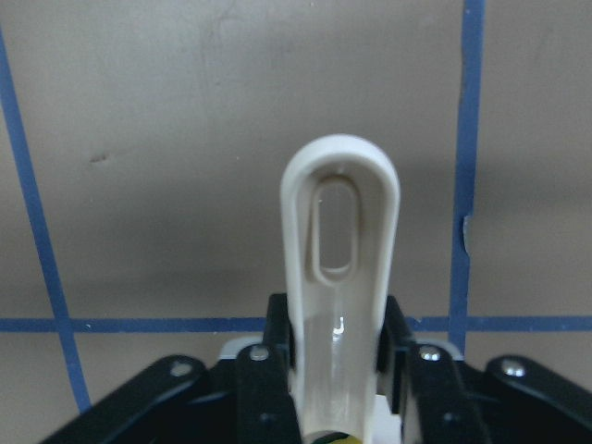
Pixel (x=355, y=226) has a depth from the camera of 13.8 centimetres.
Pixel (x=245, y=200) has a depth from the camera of 24.5 centimetres.
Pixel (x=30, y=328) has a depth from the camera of 28.3 centimetres.
